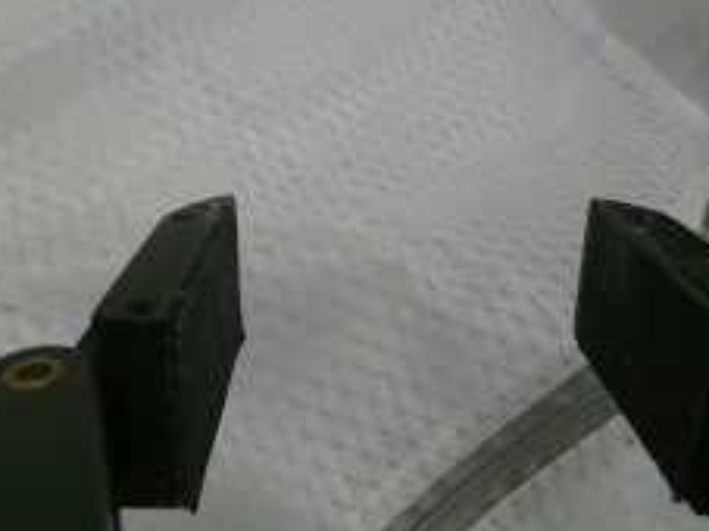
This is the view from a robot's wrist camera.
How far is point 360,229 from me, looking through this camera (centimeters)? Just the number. 19.0
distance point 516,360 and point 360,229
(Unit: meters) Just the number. 0.055
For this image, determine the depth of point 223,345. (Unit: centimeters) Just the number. 9.7
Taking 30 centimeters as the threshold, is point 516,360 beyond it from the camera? no
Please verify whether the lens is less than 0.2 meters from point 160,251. yes
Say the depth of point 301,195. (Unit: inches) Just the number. 7.6
